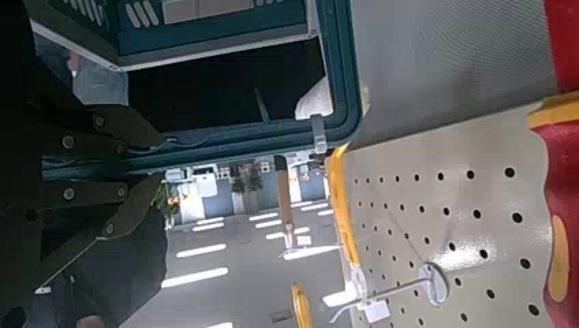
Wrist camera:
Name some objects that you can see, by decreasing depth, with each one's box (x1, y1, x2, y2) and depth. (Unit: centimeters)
1. white pegboard hook: [329, 262, 448, 324], 26.3 cm
2. white object: [363, 301, 391, 324], 24.3 cm
3. yellow plastic object: [328, 145, 361, 266], 24.0 cm
4. beige pegboard panel: [345, 104, 552, 328], 21.9 cm
5. yellow plastic object: [528, 92, 579, 128], 8.1 cm

